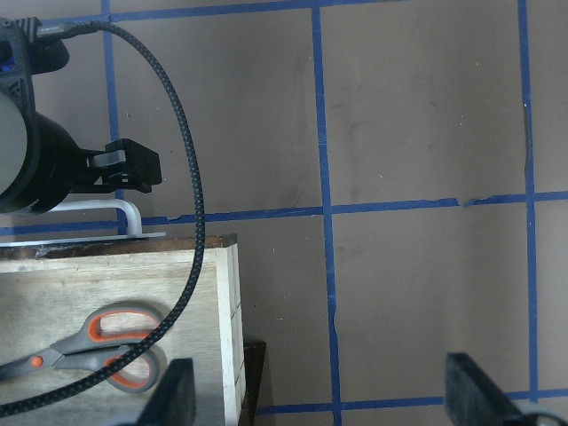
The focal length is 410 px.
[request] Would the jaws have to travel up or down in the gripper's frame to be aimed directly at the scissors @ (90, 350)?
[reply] down
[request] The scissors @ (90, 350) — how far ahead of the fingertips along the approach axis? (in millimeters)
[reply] 206 millimeters
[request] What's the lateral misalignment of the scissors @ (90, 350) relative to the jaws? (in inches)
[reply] 7.6 inches left
